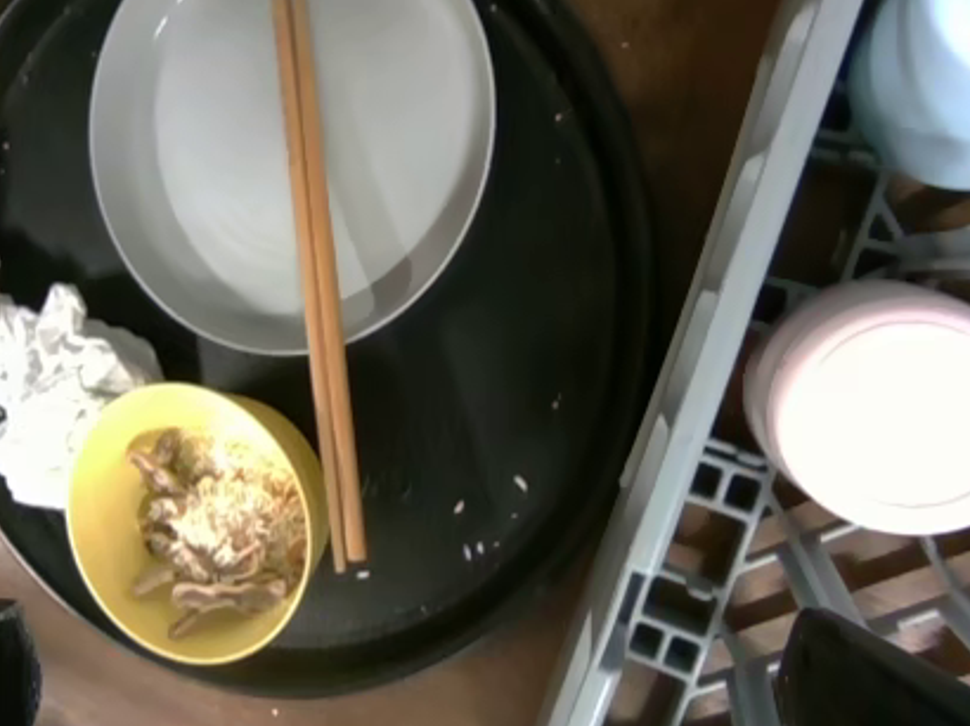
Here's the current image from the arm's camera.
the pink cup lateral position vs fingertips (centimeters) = 11.7 to the right
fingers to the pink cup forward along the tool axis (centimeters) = 8.8
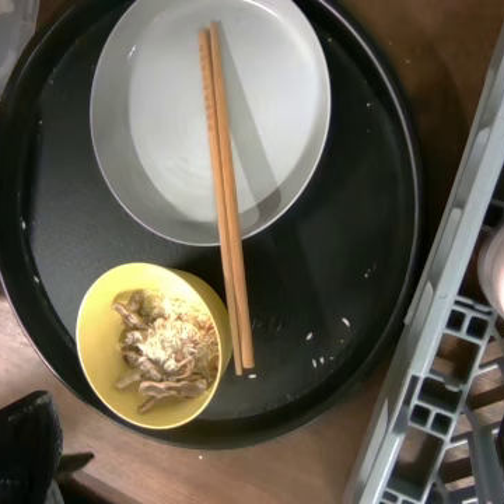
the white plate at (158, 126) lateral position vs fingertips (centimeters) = 9.0 to the left
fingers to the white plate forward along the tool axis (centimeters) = 28.4
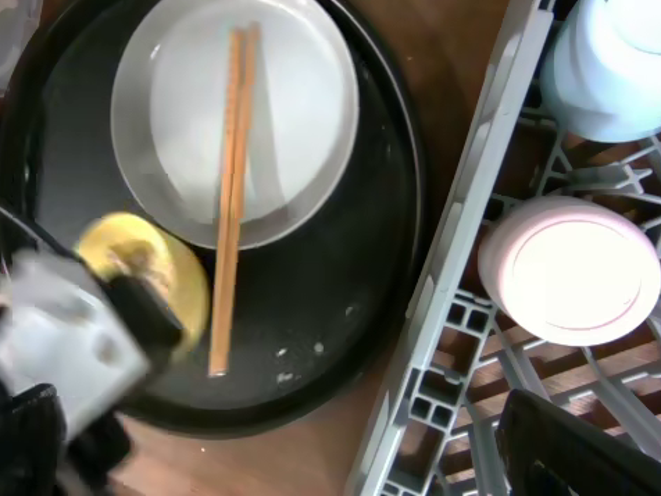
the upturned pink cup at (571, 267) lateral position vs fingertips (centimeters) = 11.8 to the right
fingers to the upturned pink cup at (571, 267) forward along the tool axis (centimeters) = 8.8
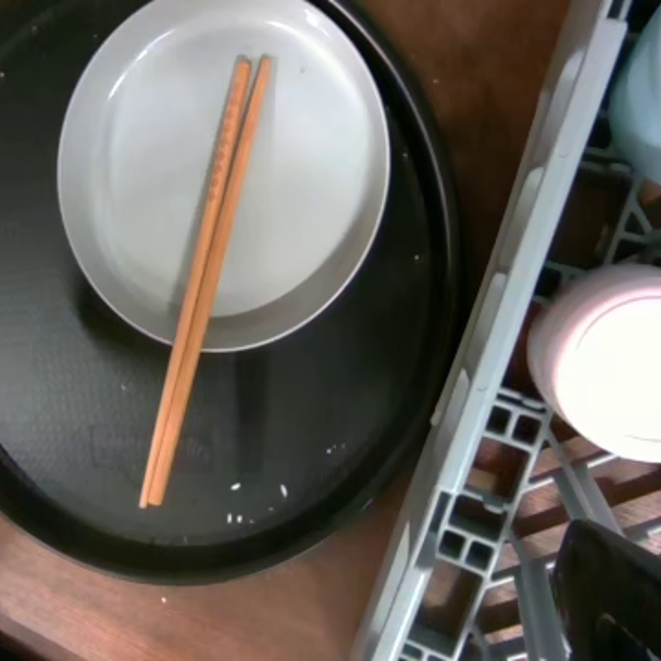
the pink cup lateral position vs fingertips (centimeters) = 11.4 to the right
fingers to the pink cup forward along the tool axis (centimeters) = 8.8
